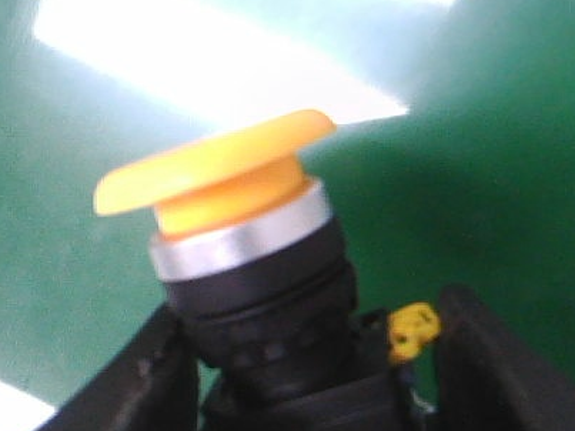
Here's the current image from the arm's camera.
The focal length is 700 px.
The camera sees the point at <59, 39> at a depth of 18.2 centimetres.
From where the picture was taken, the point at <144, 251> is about 18.4 centimetres away.
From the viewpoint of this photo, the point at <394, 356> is 10.2 centimetres away.
